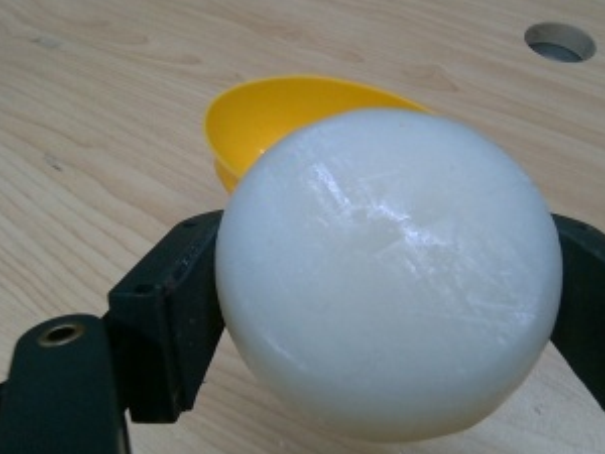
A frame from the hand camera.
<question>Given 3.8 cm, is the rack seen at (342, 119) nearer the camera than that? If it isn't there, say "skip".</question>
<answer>skip</answer>
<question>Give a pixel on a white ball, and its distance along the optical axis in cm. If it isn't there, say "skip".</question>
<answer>(390, 275), 7.0 cm</answer>
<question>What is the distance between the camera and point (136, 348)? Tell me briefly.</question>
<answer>Estimated at 7.1 cm.</answer>
